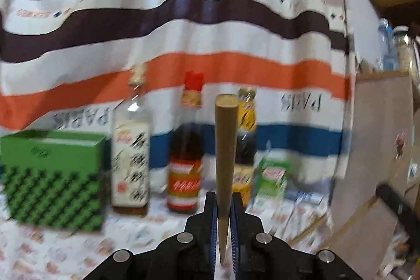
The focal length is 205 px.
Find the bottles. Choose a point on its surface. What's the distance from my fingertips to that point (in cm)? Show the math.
Where the fingertips would meet: at (219, 198), depth: about 13.1 cm
Bottles: at (184, 148), depth: about 34.6 cm
Forward = object depth - fingertip depth = 34.6 - 13.1 = 21.5 cm
Right of the fingertips: about -6.0 cm
Down from the fingertips: about -2.8 cm
Straight-line distance = sqrt(forward^2 + right^2 + down^2) = sqrt(21.5^2 + (-6.0)^2 + (-2.8)^2) = 22.5 cm
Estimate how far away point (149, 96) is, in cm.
33.6
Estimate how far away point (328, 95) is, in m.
0.379
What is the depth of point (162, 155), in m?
0.356
